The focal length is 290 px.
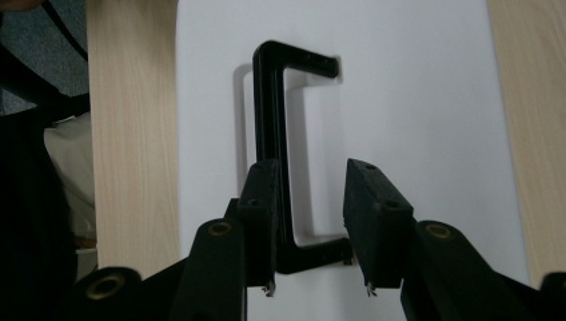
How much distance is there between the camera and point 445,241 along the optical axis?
6.6 cm

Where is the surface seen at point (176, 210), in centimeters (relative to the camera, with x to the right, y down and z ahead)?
(-10.9, 5.2, 30.0)

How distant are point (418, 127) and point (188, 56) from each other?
13.6cm

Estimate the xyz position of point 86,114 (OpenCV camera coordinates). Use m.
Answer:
(-0.300, -0.070, 0.440)

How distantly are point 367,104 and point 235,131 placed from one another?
0.247 ft

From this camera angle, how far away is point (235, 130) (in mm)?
162

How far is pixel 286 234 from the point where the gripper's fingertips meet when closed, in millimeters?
25

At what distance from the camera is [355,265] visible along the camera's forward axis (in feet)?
0.482

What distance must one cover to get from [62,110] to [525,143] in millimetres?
624

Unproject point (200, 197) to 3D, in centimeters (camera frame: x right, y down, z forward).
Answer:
(-4.4, 2.0, 15.8)

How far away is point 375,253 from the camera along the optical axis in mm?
76

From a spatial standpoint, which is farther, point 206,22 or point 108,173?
point 108,173

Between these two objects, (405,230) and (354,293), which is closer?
(405,230)

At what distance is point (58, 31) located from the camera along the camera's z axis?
1050 mm

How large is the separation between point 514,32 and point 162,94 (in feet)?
1.235

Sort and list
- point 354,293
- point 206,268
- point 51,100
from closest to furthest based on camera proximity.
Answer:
1. point 206,268
2. point 354,293
3. point 51,100

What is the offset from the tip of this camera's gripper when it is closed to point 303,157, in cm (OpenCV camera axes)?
(0.3, -0.8, 4.7)

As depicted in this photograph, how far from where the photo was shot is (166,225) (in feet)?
0.980

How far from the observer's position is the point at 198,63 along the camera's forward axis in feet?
0.550

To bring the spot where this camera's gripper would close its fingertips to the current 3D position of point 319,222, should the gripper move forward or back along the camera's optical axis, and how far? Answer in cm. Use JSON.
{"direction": "forward", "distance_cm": 4.0}

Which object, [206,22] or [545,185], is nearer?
[206,22]

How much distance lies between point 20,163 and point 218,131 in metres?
0.361

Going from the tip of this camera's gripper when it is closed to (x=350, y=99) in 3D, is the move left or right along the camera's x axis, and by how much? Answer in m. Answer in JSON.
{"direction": "right", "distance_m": 0.029}

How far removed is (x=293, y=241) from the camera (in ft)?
0.392

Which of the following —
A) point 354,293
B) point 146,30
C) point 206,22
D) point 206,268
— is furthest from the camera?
point 146,30

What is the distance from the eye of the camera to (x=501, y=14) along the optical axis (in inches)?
11.90

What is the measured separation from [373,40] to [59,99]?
0.621 m
